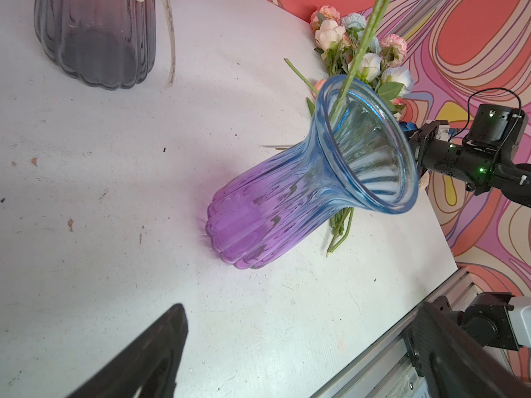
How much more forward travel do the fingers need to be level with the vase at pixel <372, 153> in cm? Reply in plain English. Ignoring sideways offset, the vase at pixel <372, 153> is ahead of the fingertips along the approach axis by 13.2 centimeters.
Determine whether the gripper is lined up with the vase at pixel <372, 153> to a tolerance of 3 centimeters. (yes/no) no
